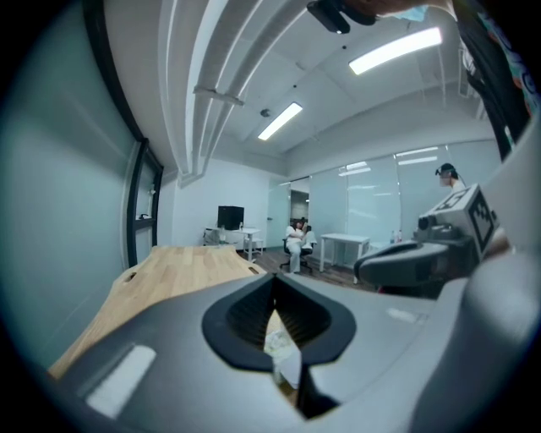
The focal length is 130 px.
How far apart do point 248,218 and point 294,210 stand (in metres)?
1.663

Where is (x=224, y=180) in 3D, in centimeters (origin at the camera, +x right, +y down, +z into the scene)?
(-134.5, -87.6, 337.1)

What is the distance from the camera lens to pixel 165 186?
5.711 feet

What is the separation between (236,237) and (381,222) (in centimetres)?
350.0

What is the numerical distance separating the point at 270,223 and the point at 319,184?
1.974m

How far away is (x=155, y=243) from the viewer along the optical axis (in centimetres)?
162.7

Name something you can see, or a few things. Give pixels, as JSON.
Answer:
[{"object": "pack", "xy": [278, 342]}]

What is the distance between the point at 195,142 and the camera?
1476 millimetres

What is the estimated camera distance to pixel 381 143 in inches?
82.09

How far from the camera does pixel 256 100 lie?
7.072 ft

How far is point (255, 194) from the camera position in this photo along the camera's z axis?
390.8 centimetres

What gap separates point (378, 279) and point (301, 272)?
2658 mm

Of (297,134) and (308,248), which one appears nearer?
(308,248)

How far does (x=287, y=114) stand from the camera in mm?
2017

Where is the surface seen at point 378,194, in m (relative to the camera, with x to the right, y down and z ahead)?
(2.229, -0.374, 2.217)

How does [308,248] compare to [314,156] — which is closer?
[308,248]

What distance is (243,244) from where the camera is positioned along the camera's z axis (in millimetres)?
3509

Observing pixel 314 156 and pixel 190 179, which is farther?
pixel 314 156
